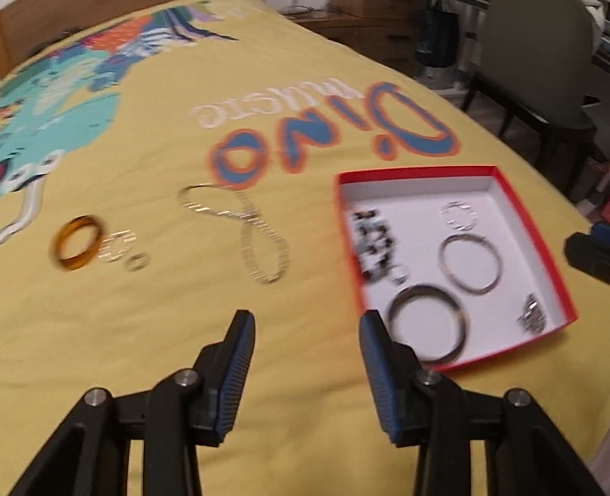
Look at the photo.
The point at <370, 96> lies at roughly 0.487m from the camera.
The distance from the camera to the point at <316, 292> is 0.273m.
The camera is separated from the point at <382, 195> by 0.337m.
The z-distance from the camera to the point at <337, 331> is 0.253m.
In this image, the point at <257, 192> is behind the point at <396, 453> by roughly 0.163m.
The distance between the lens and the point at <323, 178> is 0.360m.
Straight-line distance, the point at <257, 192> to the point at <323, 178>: 0.080m.
